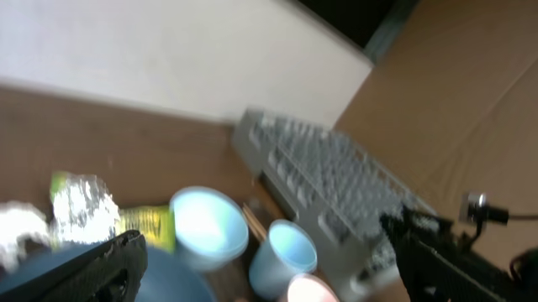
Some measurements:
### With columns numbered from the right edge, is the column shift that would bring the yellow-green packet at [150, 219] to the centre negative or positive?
negative

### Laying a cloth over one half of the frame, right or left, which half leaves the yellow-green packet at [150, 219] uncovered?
right

